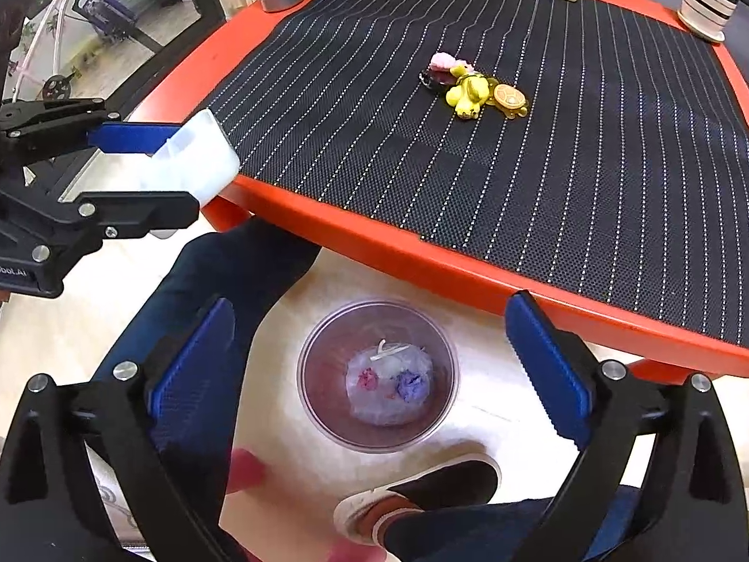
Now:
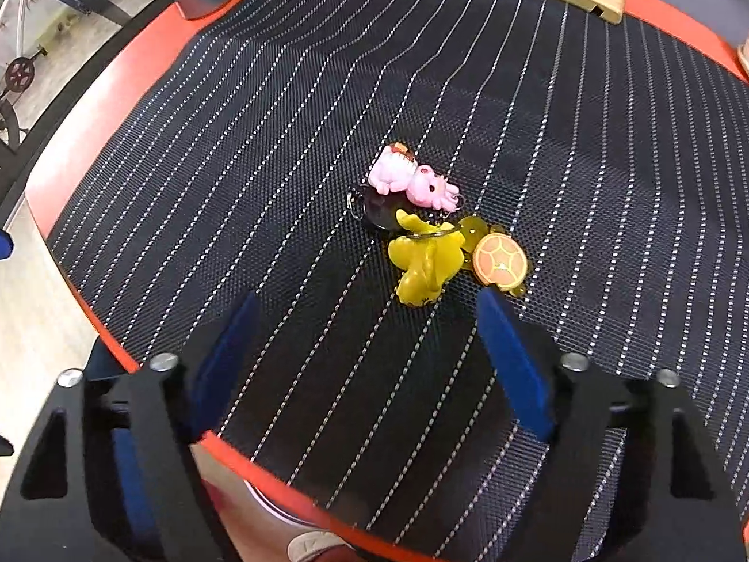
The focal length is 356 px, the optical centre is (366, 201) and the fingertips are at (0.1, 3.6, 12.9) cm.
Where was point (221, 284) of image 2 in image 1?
[337, 131]
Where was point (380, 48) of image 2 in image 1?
[422, 18]
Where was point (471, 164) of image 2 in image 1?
[486, 61]
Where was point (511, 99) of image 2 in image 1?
[503, 35]
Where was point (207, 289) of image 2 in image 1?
[328, 135]
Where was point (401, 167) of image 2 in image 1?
[447, 58]
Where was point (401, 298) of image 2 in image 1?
[458, 112]
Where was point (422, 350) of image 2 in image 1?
[475, 139]
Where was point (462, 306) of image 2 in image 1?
[493, 121]
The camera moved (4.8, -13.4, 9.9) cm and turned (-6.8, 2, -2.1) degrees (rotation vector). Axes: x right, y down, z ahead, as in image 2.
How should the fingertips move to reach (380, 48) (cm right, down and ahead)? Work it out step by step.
Match in image 1: (422, 18)
Lens distortion: too large to triangulate
Depth by eye ≈ 23.5 cm
Right of the camera ≈ 1.0 cm
Down from the camera ≈ -10.8 cm
From the fingertips = (right, down, depth) − fingertips = (1.0, -10.8, 23.5) − (0.1, 3.6, 12.9) = (0.9, -14.4, 10.6) cm
Is that point where the fingertips would close? no
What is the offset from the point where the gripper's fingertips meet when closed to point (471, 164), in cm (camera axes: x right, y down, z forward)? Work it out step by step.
Match in image 1: (486, 61)
Lens distortion: too large to triangulate
Depth by eye ≈ 17.9 cm
Right of the camera ≈ 5.5 cm
Down from the camera ≈ -1.9 cm
From the fingertips = (right, down, depth) − fingertips = (5.5, -1.9, 17.9) − (0.1, 3.6, 12.9) = (5.4, -5.5, 5.0) cm
Is that point where the fingertips would close? no
